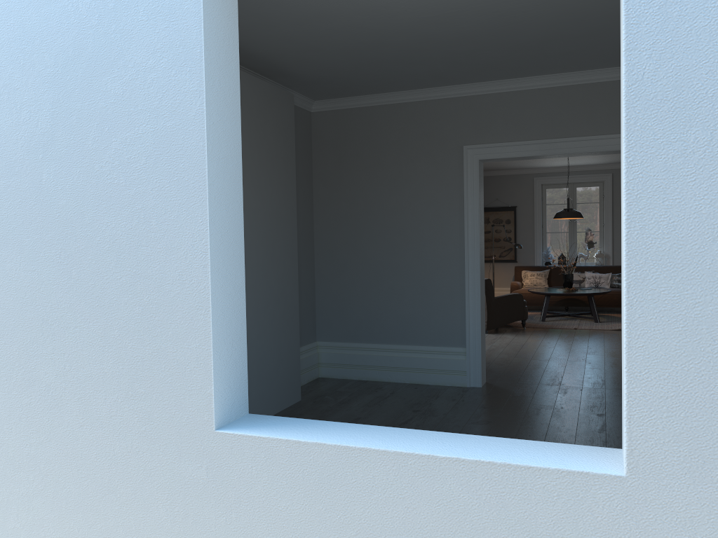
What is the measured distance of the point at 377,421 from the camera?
4662mm

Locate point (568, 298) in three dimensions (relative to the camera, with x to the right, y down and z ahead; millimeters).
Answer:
(3691, 584, 10967)

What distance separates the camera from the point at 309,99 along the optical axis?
5.99m

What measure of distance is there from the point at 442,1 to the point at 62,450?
302cm

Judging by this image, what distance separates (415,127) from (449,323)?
1.86 metres

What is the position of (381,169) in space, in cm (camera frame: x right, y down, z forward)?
(21, -91, 595)

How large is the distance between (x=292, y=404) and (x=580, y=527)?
12.6 ft

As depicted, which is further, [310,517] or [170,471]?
[170,471]

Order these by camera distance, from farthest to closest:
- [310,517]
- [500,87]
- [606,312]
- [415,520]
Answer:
1. [606,312]
2. [500,87]
3. [310,517]
4. [415,520]

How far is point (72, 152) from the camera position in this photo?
2.11 metres

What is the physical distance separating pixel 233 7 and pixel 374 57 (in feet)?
9.15

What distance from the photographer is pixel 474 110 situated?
18.4 feet

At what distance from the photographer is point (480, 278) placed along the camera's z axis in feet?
18.5

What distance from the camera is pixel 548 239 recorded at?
487 inches

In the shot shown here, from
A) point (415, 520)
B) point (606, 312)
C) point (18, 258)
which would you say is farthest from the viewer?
point (606, 312)

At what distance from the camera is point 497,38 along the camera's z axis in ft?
14.1

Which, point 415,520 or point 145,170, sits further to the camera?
point 145,170

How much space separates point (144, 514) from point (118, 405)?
37cm

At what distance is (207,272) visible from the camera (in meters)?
1.93

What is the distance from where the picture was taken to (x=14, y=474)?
7.44 ft

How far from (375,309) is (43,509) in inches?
159

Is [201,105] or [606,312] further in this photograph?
[606,312]

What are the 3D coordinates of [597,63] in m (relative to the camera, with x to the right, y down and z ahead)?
(1.90, -1.61, 4.97)
